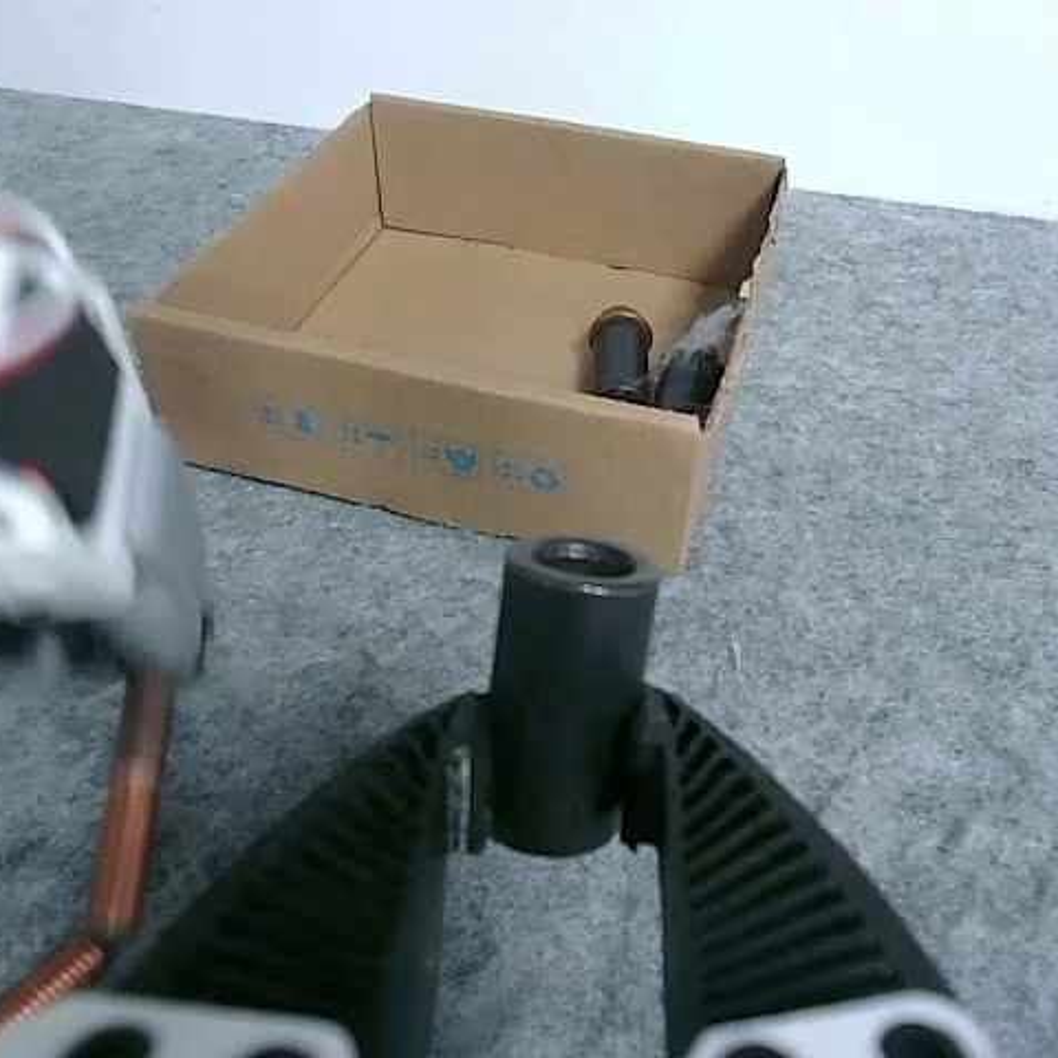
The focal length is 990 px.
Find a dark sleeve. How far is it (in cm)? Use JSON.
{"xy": [560, 695], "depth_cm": 10.8}
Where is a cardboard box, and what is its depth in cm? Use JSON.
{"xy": [433, 450], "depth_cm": 25.5}
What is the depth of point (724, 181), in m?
0.339
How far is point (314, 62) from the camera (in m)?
0.438
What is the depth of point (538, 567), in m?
0.109
